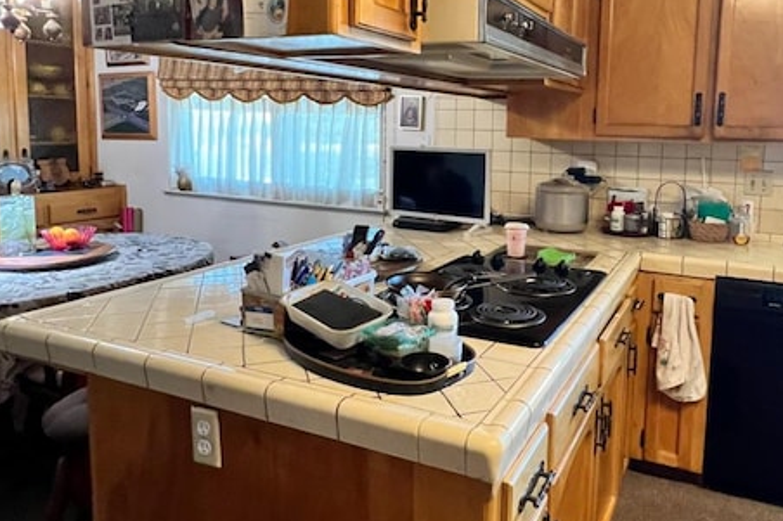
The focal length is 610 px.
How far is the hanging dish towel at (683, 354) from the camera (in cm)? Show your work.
Endpoints: (676, 293), (682, 403)
Actual size ≈ 40.9 cm
Apparent size = √((682 - 676)² + (403 - 293)²) = 110 px
Depth = focal length · actual size / apparent size = 610 · 40.9 / 110 = 226.8 cm
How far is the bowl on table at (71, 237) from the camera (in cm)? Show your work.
Endpoints: (40, 236), (94, 239)
Actual size ≈ 24.5 cm
Apparent size = √((94 - 40)² + (239 - 236)²) = 54 px
Depth = focal length · actual size / apparent size = 610 · 24.5 / 54 = 276.8 cm
